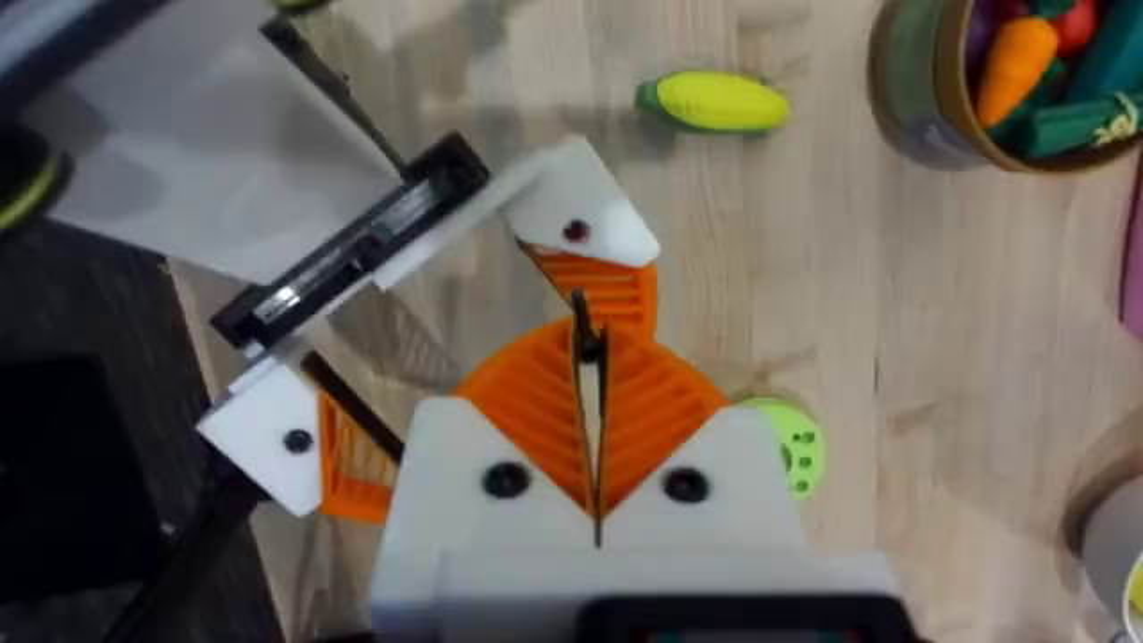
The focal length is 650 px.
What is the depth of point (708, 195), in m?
0.420
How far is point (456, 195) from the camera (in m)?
0.214
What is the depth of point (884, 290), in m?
0.453
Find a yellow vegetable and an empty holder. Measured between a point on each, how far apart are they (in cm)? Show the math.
Yellow vegetable: at (718, 102), depth ≈ 37.4 cm
Empty holder: at (1115, 551), depth ≈ 47.6 cm
Gap across the image ≈ 42.8 cm
Depth gap = 47.6 − 37.4 = 10.2 cm
Total distance = √(gap across the image² + depth gap²) = √(42.8² + 10.2²) = 44.0 cm
